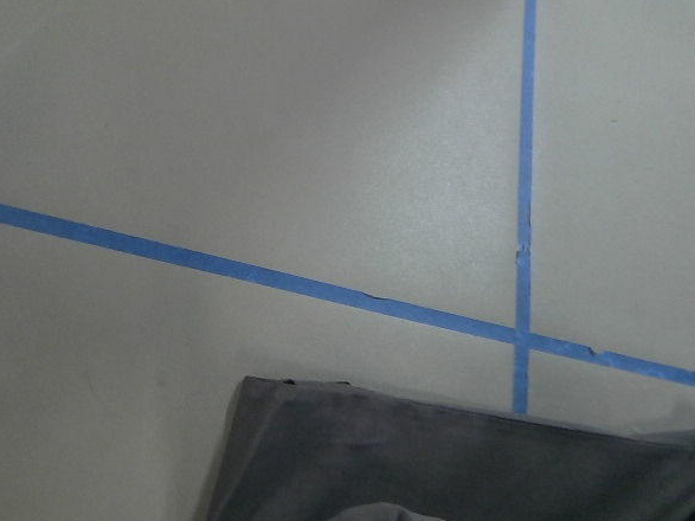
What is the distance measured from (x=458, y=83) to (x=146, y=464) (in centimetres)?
30.6

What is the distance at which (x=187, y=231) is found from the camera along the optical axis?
0.299 m

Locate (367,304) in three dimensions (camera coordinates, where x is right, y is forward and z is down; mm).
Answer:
(11, 311, 25)

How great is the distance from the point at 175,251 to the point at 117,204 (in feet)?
0.132

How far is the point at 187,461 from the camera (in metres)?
0.261

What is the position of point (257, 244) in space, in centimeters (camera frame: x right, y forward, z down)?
(-5.0, 30.7, -0.9)

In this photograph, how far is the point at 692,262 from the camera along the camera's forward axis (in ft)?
1.264

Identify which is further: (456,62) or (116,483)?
(456,62)

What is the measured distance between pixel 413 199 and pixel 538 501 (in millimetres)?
185

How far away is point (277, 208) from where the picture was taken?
1.040 ft

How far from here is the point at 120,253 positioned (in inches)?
11.23

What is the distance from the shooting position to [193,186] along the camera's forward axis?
30.8cm

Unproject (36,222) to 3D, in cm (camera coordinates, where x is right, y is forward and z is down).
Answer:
(-15.9, 27.9, -2.0)

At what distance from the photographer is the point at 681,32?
0.467 meters

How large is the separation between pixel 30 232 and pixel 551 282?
0.299 metres

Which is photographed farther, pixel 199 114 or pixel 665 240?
pixel 665 240

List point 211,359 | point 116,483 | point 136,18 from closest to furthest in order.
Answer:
point 116,483 → point 211,359 → point 136,18

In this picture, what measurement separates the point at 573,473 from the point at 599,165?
0.213 meters

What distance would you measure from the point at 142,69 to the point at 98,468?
0.222 metres

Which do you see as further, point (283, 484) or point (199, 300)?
point (199, 300)

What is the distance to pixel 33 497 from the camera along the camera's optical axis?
0.240m

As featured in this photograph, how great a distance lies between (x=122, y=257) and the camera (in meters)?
0.285

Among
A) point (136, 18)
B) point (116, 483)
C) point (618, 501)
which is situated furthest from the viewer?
point (136, 18)
